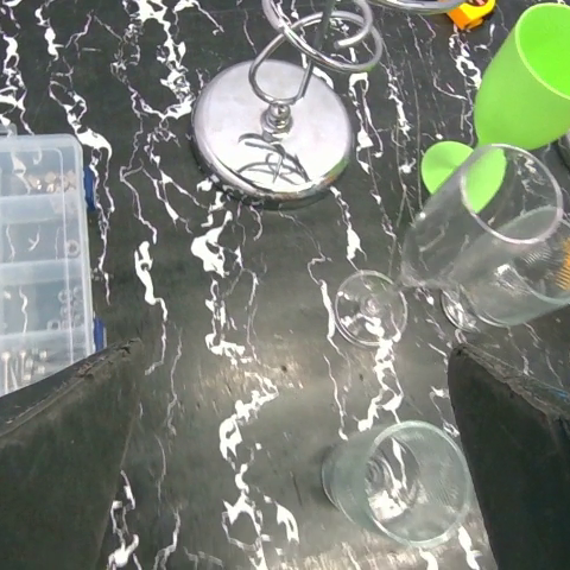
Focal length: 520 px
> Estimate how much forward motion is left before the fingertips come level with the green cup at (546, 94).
233 mm.
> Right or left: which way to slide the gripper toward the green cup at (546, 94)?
Right.
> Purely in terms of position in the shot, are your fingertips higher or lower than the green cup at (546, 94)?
Lower.
